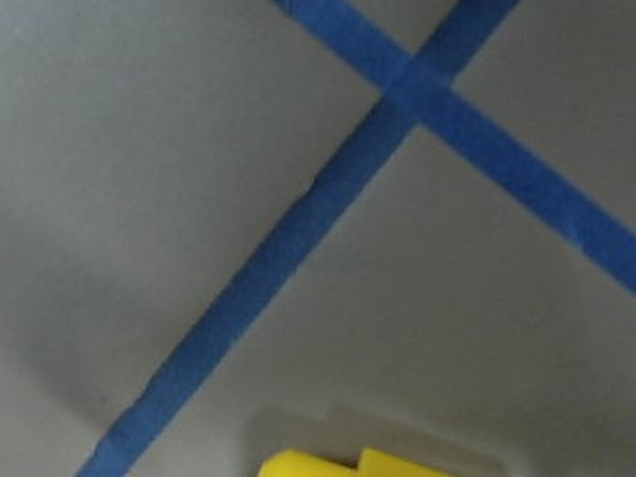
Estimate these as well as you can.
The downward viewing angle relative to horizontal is 84 degrees.
